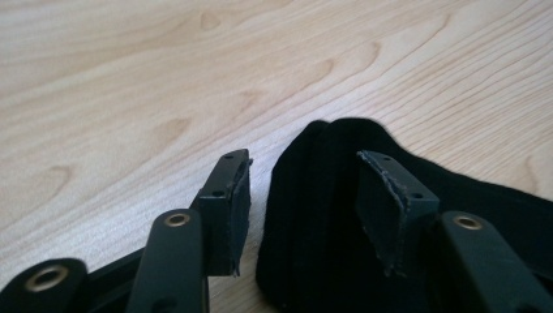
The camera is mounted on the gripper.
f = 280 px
point (x=21, y=85) camera distance = 5.1 inches
depth to point (x=164, y=21) = 6.2 inches
camera depth of point (x=296, y=138) = 5.0 inches
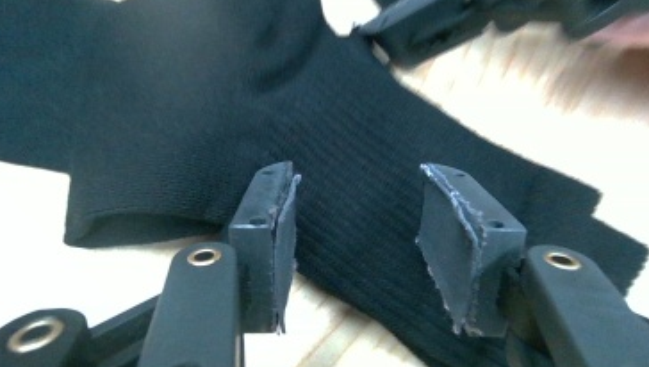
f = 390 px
point (x=623, y=170) camera distance = 5.7 inches
depth to point (x=52, y=36) = 5.5 inches
camera depth of point (x=500, y=189) = 4.8 inches
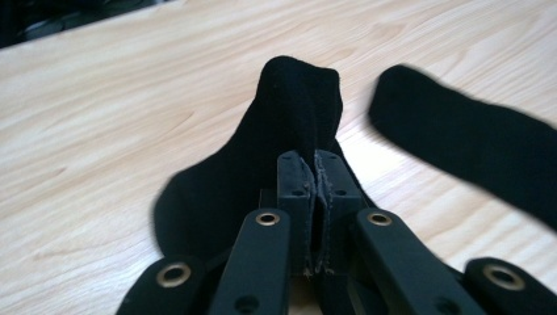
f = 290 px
point (x=510, y=146) camera distance = 8.1 inches
depth to point (x=221, y=122) = 8.8 inches
camera depth of point (x=530, y=20) = 11.6 inches
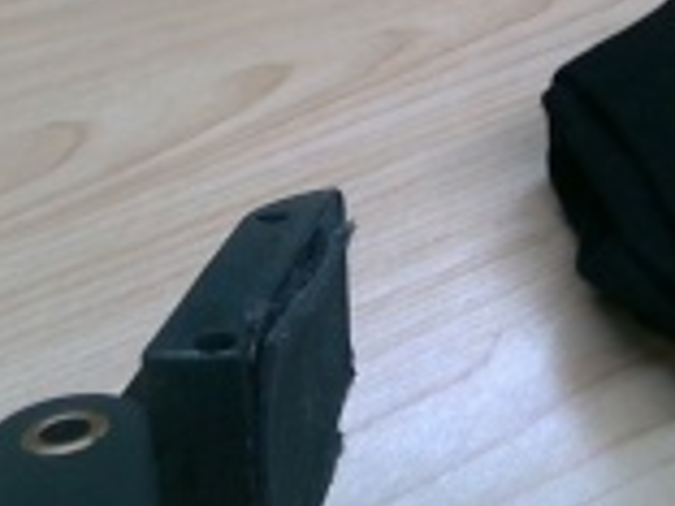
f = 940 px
point (x=209, y=49) camera distance = 9.4 inches
depth to point (x=15, y=196) = 8.2 inches
camera depth of point (x=564, y=339) = 7.4 inches
